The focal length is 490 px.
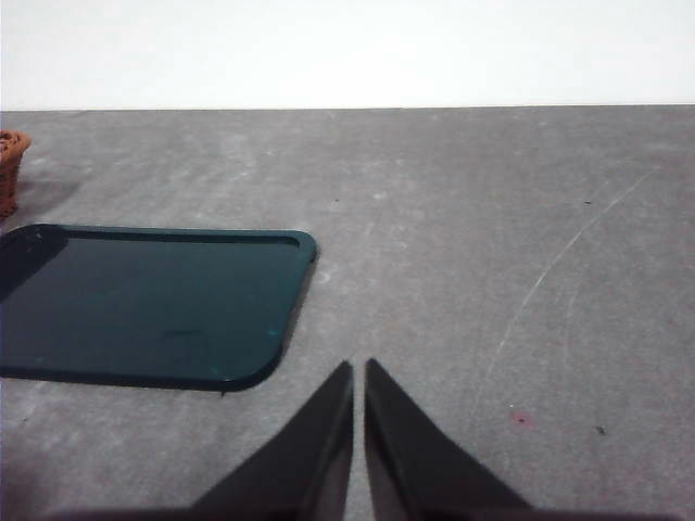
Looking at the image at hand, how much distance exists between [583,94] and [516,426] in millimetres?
552

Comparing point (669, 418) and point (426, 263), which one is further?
point (426, 263)

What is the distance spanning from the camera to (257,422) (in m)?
0.254

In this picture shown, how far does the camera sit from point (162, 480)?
22.9 cm

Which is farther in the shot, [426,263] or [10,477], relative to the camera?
[426,263]

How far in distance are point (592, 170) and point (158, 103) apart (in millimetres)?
587

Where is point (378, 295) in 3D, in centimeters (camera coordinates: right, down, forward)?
(1.5, 2.5, 33.8)

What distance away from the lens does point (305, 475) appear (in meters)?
0.074

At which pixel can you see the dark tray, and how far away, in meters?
(142, 304), 0.337 meters

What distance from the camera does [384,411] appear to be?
0.307 ft

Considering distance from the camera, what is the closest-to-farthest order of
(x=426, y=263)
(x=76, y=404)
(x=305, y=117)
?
(x=76, y=404)
(x=426, y=263)
(x=305, y=117)

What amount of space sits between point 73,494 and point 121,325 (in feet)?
0.385

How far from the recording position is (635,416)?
0.247 meters

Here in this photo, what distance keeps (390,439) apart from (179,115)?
0.711 metres

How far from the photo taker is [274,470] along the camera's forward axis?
7.5 centimetres

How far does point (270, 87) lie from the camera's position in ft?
2.252

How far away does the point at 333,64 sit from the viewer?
661 mm

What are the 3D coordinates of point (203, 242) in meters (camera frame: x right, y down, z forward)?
(-0.126, -0.014, 0.404)
